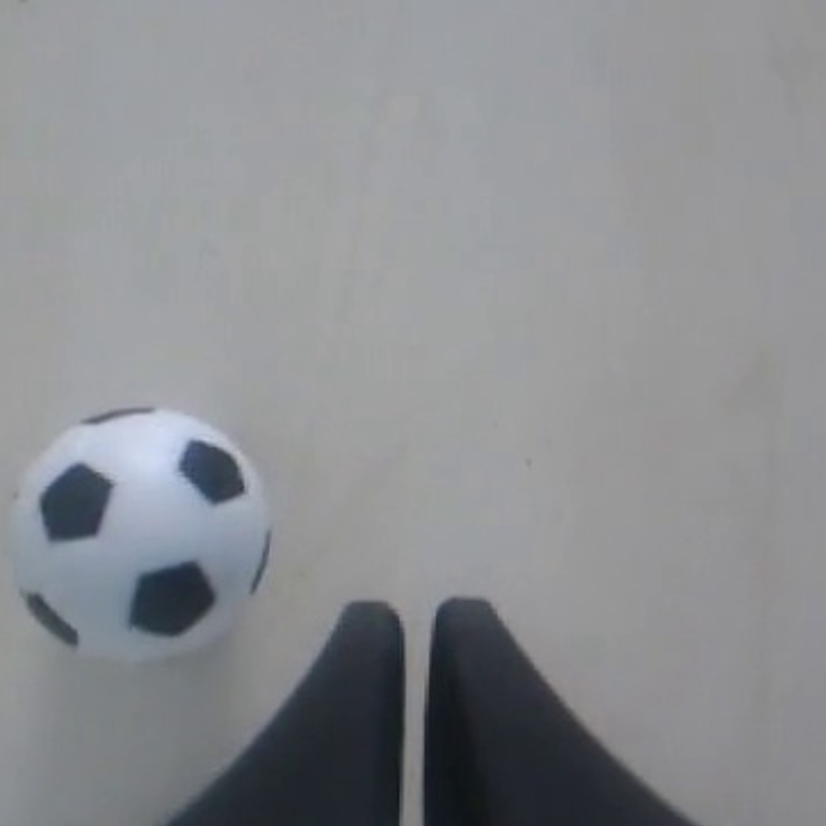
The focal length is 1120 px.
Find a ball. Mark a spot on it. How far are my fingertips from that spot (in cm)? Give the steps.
Where the fingertips would meet: pixel (435, 736), depth ≈ 12.0 cm
Ball: pixel (138, 521), depth ≈ 13.9 cm
Forward = object depth - fingertip depth = 13.9 - 12.0 = 1.9 cm
Right of the fingertips ≈ -3.7 cm
Down from the fingertips ≈ -2.1 cm
Total distance = √(forward² + right² + down²) = √(1.9² + (-3.7)² + (-2.1)²) = 4.7 cm
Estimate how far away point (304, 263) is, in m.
0.172
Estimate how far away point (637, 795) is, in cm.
7.8
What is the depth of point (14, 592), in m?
0.174
